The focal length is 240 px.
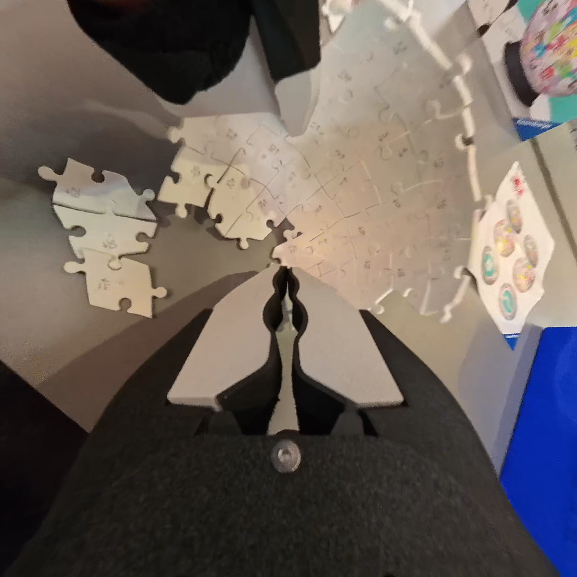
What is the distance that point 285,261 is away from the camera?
16.2 centimetres

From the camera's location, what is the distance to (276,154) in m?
0.14

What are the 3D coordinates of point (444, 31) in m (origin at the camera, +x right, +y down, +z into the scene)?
(0.175, -0.289, 0.272)

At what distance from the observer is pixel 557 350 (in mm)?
304

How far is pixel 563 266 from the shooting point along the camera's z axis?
38.2 cm

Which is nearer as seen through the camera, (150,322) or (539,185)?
(150,322)

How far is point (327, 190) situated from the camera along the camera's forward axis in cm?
15.1

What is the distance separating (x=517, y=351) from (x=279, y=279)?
350 mm

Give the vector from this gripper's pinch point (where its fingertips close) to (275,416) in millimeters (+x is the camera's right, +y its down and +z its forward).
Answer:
(-8, 92, 11)

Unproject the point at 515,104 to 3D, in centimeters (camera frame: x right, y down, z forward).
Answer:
(30.5, -24.7, 32.5)

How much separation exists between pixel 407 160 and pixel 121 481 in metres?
0.15

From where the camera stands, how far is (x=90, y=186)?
118mm

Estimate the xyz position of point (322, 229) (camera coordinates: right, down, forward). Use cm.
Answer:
(2.3, -3.9, 16.1)

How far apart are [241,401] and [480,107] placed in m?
0.42

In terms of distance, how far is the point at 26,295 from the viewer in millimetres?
107

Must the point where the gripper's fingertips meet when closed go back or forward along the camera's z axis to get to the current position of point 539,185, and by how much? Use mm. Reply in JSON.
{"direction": "forward", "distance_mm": 218}

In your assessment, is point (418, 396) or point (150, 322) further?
point (150, 322)

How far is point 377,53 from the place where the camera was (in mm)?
88

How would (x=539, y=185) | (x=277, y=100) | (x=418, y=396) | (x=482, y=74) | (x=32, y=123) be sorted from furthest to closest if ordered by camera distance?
(x=539, y=185) → (x=482, y=74) → (x=32, y=123) → (x=277, y=100) → (x=418, y=396)

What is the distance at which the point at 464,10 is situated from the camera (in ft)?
0.97

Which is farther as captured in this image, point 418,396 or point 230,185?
point 230,185

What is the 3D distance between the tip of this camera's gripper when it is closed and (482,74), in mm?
391

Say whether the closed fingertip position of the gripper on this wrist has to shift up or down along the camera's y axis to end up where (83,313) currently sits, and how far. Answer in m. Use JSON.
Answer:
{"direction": "down", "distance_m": 0.022}

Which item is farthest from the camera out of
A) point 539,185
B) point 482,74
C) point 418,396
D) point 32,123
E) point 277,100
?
point 539,185

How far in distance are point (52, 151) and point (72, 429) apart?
0.13 metres

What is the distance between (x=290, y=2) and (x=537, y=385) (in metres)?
0.42
